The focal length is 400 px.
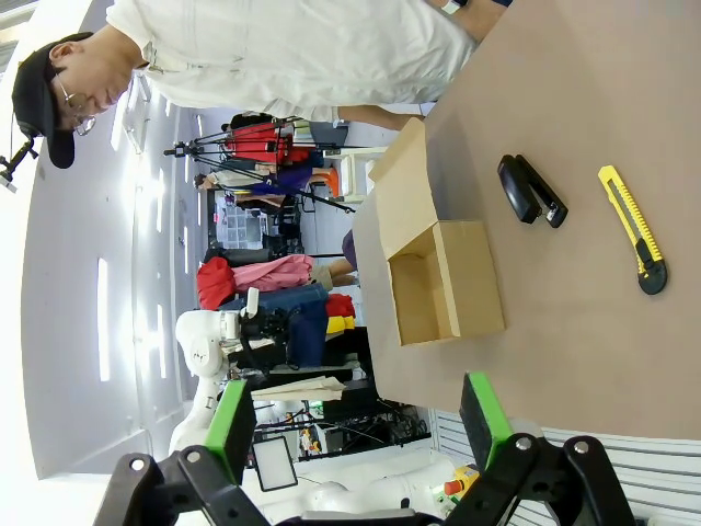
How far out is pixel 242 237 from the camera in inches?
258.52

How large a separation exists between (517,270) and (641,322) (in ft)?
0.732

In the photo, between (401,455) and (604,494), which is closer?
(604,494)

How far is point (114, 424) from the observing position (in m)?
2.926

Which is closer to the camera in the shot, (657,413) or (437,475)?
(657,413)

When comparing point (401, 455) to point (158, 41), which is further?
point (401, 455)

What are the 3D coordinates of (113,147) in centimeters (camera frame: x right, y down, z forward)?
(-248.1, -128.7, 347.9)

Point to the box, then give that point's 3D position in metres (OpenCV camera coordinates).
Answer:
[470, 278], at (0.180, 0.012, 0.578)

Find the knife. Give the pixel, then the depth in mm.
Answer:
(630, 226), 337 mm

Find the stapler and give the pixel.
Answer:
(531, 191)

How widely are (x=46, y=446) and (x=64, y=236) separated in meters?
1.499

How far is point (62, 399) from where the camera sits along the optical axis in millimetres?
2057

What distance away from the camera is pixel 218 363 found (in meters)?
0.953

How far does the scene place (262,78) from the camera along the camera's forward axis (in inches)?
26.07

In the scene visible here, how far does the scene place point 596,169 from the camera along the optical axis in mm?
380

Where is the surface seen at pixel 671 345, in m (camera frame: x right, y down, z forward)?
(0.318, 0.074, 0.295)

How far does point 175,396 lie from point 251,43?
6177 millimetres

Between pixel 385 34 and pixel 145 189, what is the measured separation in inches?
194.58

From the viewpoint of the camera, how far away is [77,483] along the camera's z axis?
1.488 meters

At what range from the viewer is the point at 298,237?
692.1 centimetres
